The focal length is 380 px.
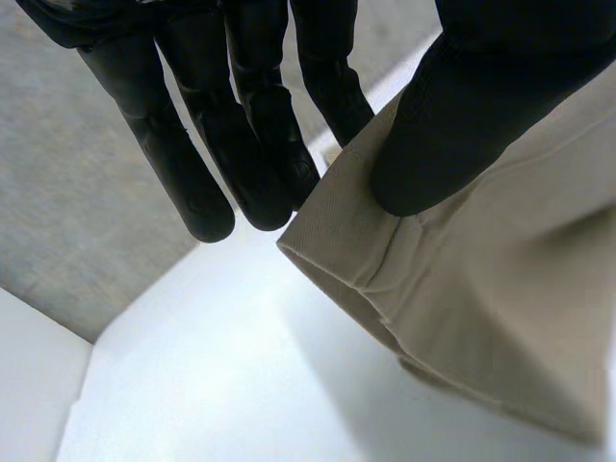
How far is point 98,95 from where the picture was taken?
574 millimetres

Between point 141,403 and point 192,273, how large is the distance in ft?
0.747

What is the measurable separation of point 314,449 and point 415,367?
8.7 centimetres

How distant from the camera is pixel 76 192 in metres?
0.606

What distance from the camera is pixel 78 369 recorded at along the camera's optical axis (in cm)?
60.1

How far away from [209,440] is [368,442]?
155mm

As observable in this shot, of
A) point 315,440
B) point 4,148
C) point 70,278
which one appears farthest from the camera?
point 70,278

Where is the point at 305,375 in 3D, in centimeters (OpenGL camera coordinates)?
(-0.3, -11.3, -30.2)

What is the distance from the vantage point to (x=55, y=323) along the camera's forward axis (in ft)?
2.098

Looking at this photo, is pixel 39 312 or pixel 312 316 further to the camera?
pixel 39 312

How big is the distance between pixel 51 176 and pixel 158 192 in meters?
0.158

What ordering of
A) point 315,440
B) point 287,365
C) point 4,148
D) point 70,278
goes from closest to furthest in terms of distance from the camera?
point 315,440
point 287,365
point 4,148
point 70,278

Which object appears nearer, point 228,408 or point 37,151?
point 228,408

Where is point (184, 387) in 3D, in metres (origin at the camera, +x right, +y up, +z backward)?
(-0.131, -0.161, -0.395)

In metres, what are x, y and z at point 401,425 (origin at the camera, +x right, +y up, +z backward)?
(0.056, -0.116, -0.226)

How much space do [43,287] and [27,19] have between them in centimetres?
40.8

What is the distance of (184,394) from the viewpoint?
1.268 feet

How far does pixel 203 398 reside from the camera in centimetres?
36.1

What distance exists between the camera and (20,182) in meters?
0.575

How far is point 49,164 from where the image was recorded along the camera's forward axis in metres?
0.580

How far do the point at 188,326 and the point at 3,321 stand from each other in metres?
0.302

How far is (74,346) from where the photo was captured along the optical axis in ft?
2.100

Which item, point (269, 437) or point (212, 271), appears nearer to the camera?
point (269, 437)
